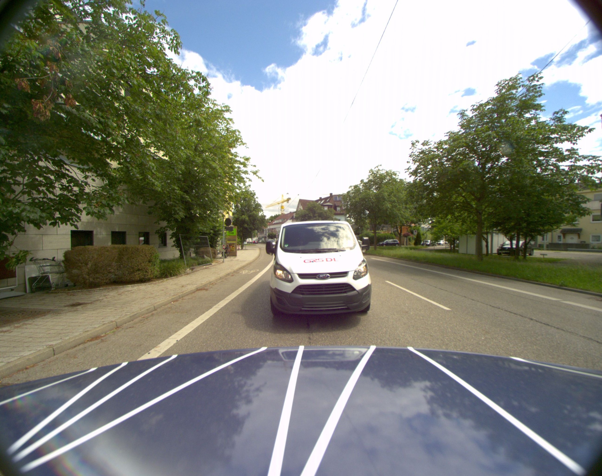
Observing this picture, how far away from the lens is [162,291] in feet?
24.4

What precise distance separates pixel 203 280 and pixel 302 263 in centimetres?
732

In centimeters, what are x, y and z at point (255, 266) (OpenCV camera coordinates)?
(-310, 174, 1407)

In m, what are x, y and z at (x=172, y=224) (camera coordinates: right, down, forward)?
(-6.46, -0.77, 10.54)

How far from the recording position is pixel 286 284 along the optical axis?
3.52 metres

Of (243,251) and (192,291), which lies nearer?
(192,291)

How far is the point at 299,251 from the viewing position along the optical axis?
18.1ft

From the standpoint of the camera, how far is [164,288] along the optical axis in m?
7.96

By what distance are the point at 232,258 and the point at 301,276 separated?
17.3 m

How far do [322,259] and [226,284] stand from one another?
19.5 ft

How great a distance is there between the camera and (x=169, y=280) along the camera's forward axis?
9.34 metres

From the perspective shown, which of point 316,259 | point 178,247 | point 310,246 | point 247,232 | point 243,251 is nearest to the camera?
point 316,259

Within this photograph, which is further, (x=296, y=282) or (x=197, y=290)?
(x=197, y=290)

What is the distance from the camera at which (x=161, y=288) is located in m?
7.90

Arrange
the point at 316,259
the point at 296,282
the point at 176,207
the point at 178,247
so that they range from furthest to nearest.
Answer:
1. the point at 178,247
2. the point at 176,207
3. the point at 316,259
4. the point at 296,282

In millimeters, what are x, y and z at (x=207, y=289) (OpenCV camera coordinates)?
(-3551, 1824, 7921)

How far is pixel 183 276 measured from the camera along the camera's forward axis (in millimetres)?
10010

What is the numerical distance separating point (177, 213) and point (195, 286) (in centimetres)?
326

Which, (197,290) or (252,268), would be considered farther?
(252,268)

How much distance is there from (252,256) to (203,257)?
20.3 ft

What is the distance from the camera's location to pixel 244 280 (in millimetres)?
9264

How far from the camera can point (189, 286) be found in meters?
8.19

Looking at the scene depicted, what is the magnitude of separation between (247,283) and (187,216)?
5.52 meters
